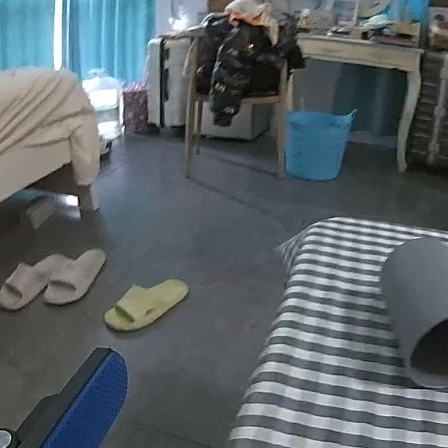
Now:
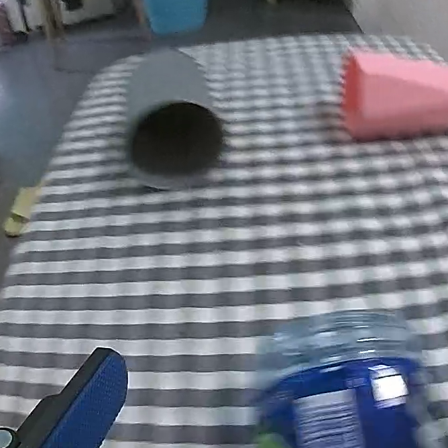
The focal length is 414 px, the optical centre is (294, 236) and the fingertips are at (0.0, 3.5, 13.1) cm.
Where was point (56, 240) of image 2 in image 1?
[304, 413]
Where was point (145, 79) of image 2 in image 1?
[426, 271]
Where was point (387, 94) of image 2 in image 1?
out of view
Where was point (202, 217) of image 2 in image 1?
out of view
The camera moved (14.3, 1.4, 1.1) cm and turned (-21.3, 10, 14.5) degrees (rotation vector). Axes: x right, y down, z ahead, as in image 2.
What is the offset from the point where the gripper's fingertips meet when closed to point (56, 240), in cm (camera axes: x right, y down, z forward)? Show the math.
In image 1: (304, 413)
Lens distortion: too large to triangulate
Depth ≈ 25.4 cm
Right of the camera ≈ -16.5 cm
Down from the camera ≈ 0.3 cm
From the fingertips = (right, down, depth) − fingertips = (-16.5, 0.3, 25.4) − (0.0, 3.5, 13.1) = (-16.5, -3.2, 12.3) cm
Between the fingers? no
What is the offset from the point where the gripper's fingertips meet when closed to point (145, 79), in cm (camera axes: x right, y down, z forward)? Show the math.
In image 1: (426, 271)
Lens distortion: too large to triangulate
Depth ≈ 26.4 cm
Right of the camera ≈ -10.5 cm
Down from the camera ≈ -11.1 cm
From the fingertips = (right, down, depth) − fingertips = (-10.5, -11.1, 26.4) − (0.0, 3.5, 13.1) = (-10.5, -14.6, 13.3) cm
Between the fingers? no
